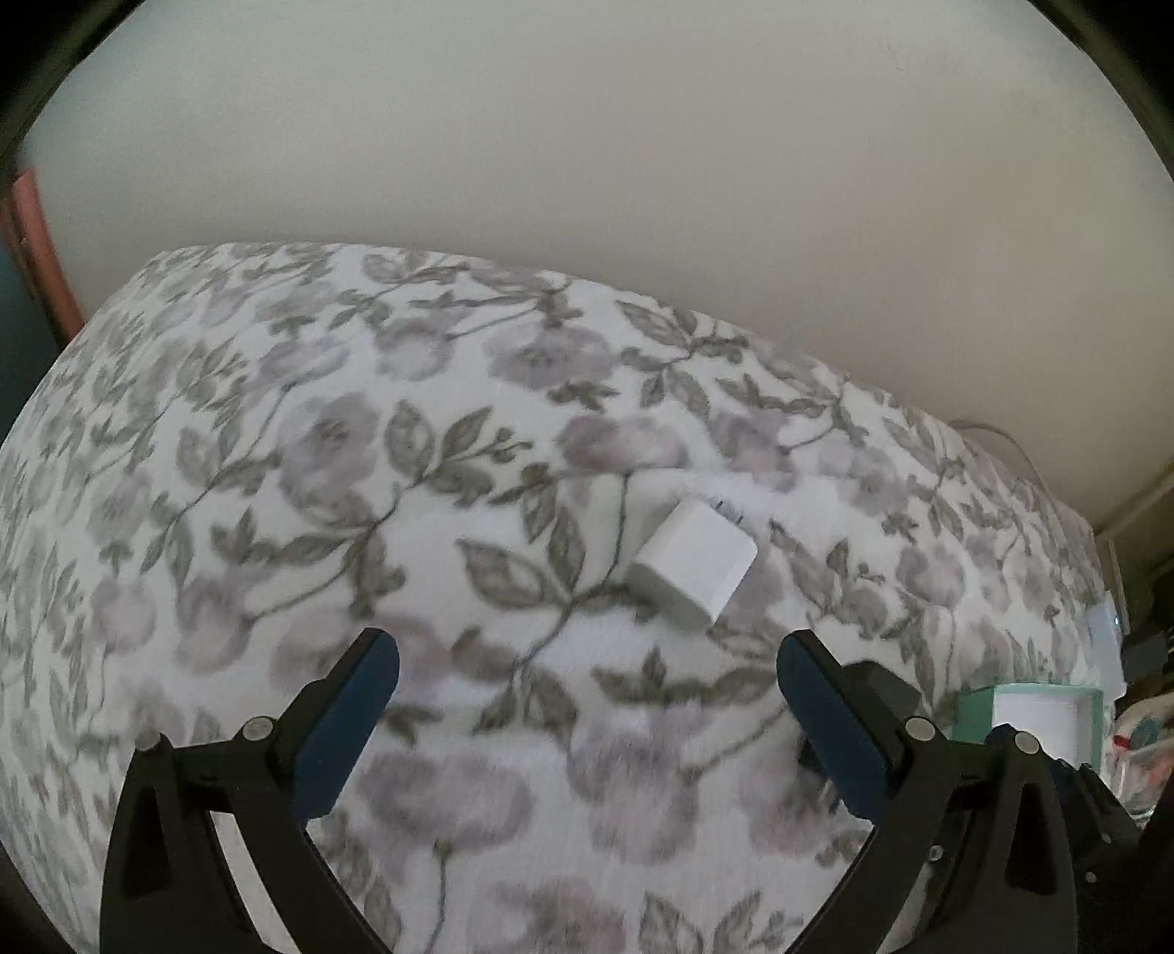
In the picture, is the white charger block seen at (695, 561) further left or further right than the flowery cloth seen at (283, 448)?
right

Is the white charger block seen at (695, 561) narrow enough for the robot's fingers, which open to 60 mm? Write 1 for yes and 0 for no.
1

